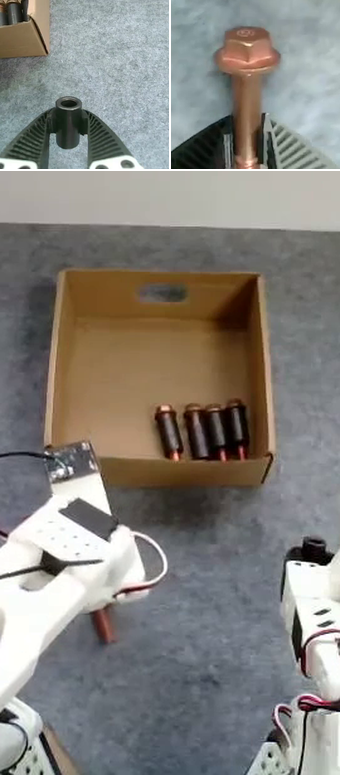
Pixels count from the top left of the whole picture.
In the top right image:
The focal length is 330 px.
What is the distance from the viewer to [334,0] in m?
0.10

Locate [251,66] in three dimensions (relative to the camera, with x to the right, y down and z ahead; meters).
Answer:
(-0.001, -0.005, 0.097)

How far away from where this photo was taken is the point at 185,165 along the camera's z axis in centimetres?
9.8

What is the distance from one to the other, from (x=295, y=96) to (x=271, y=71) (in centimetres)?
1.5

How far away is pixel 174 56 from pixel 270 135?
0.133ft

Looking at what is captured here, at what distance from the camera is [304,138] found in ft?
0.39

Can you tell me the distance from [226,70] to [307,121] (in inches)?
1.40

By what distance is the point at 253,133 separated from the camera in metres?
0.11

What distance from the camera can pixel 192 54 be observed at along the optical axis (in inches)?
4.16

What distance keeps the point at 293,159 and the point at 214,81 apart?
36 millimetres

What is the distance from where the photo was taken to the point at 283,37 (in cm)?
10.2

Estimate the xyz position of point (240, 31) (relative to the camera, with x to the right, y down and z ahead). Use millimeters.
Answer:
(-5, -16, 99)

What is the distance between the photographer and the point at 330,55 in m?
0.10

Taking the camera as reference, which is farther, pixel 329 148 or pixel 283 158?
pixel 329 148

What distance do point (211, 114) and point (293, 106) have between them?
0.095 feet

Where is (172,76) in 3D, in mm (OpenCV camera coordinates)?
(-28, -3, 109)

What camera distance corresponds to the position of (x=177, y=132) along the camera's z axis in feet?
0.39

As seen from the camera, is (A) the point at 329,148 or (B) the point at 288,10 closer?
(B) the point at 288,10

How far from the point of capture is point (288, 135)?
0.11 m

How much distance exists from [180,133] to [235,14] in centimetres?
4.9
